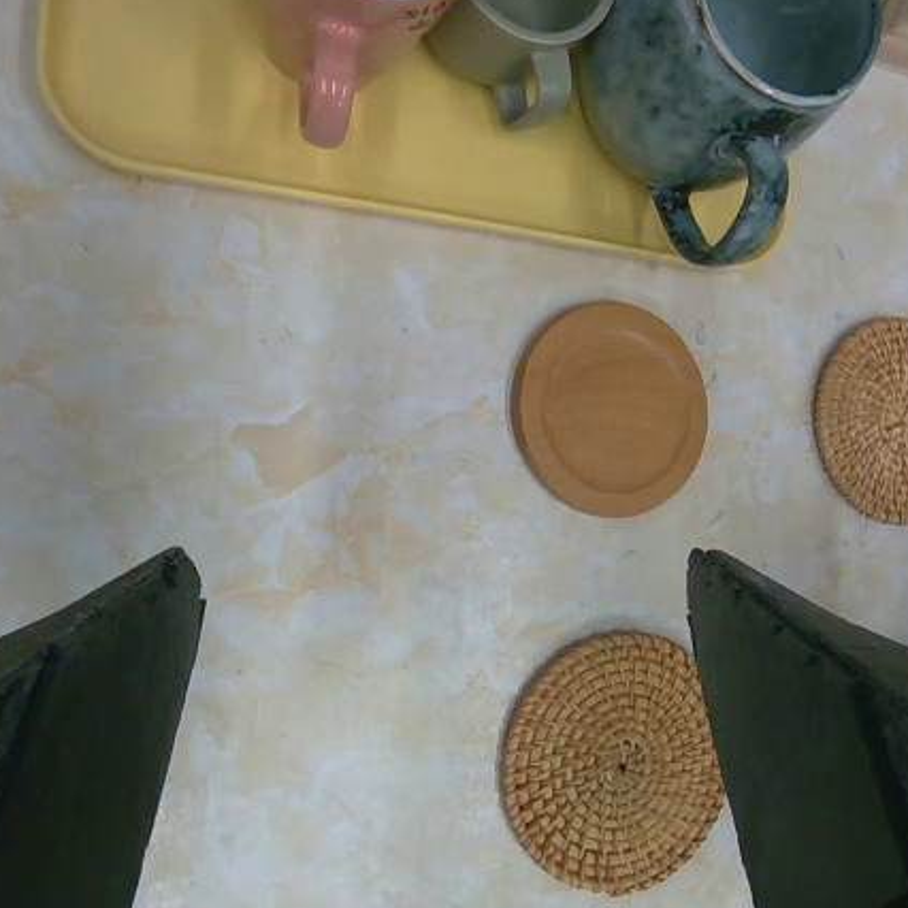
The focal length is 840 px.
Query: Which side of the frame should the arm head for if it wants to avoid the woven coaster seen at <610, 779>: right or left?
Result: left
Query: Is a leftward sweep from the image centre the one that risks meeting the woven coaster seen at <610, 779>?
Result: no
